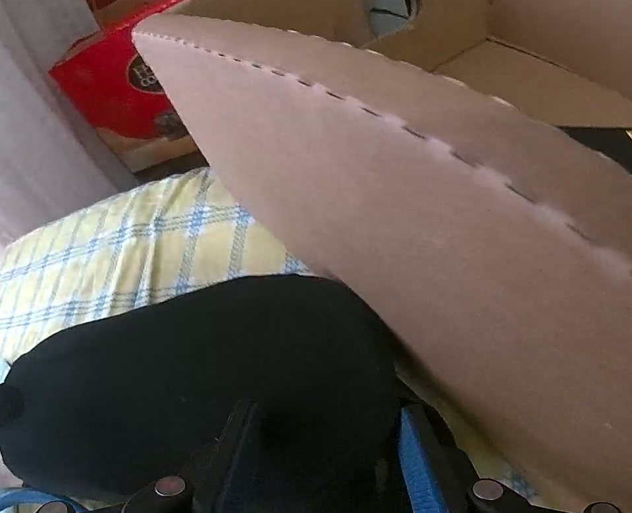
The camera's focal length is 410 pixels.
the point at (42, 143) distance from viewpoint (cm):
38.8
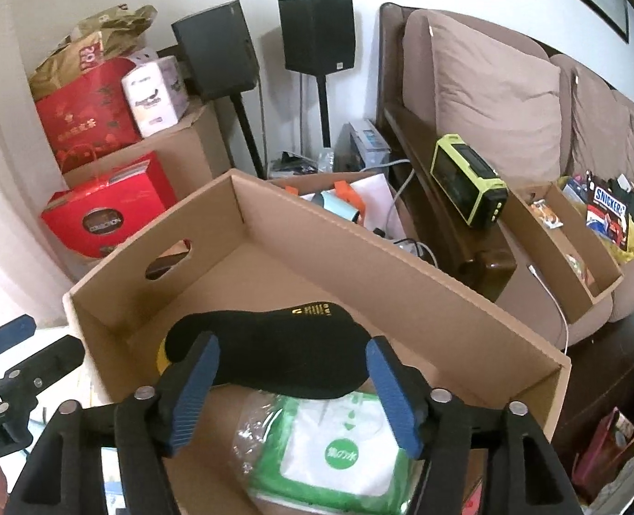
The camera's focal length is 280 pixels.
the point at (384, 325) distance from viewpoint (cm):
27.6
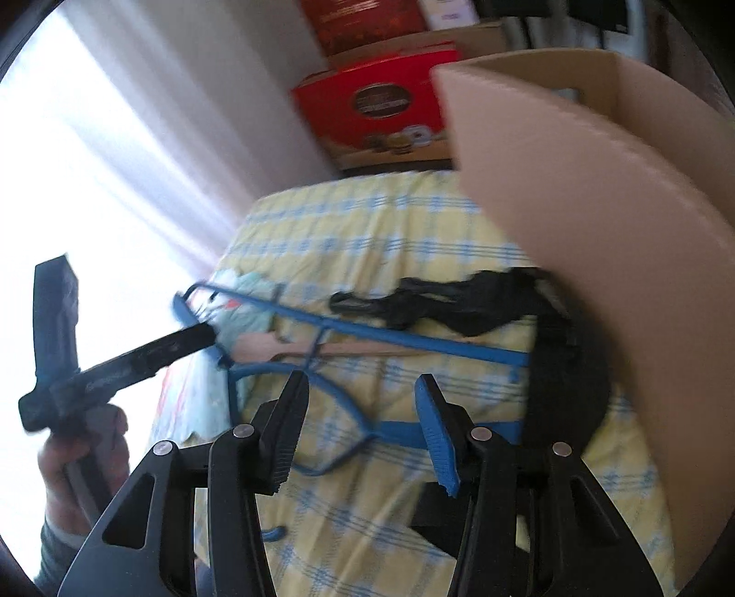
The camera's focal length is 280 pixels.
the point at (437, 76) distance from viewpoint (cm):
11.9
